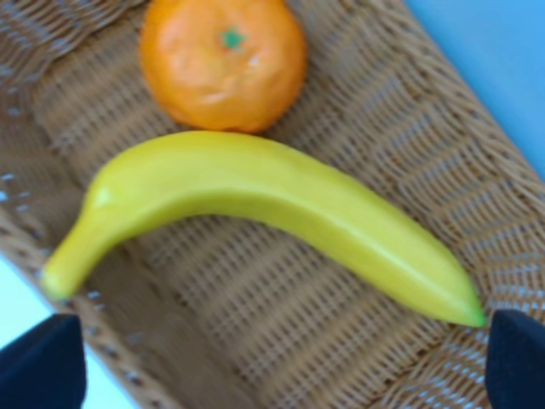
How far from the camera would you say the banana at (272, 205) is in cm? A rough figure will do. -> 23
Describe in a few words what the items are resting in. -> a brown woven basket
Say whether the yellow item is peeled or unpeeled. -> unpeeled
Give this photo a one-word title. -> Fruit
